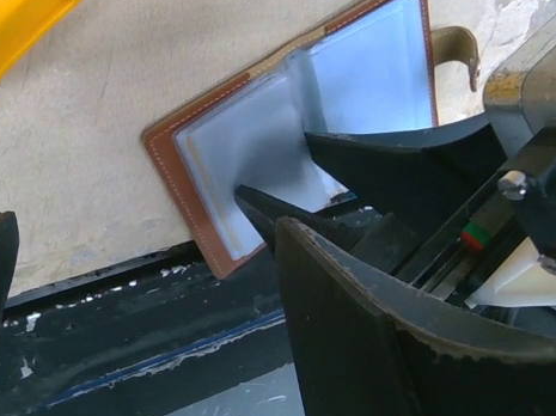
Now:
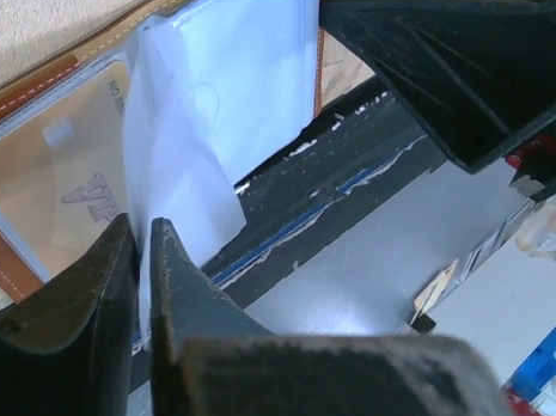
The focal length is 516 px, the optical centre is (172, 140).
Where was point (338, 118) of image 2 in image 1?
hidden
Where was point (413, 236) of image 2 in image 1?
hidden
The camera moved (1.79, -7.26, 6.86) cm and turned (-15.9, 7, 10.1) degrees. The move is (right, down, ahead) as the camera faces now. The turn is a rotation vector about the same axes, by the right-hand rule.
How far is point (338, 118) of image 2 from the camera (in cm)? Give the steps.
Match in image 1: hidden, so can't triangulate
Depth by eye ≈ 27.0 cm
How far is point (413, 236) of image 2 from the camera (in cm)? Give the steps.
Match in image 1: hidden, so can't triangulate
Depth by eye ≈ 47.2 cm
